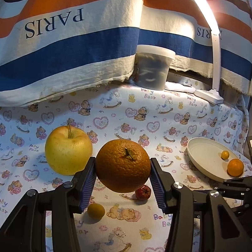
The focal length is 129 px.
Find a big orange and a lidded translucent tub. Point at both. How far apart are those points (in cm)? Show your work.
Big orange: at (123, 165), depth ≈ 9.0 cm
Lidded translucent tub: at (153, 67), depth ≈ 27.3 cm
Offset across the image ≈ 18.2 cm
Depth offset = 27.3 − 9.0 = 18.3 cm
Total distance = √(offset across the image² + depth offset²) = √(18.2² + 18.3²) = 25.8 cm
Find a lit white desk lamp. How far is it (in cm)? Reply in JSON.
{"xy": [214, 50], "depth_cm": 25.6}
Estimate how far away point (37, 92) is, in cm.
19.8
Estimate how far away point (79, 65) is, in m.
0.206
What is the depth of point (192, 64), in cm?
37.1
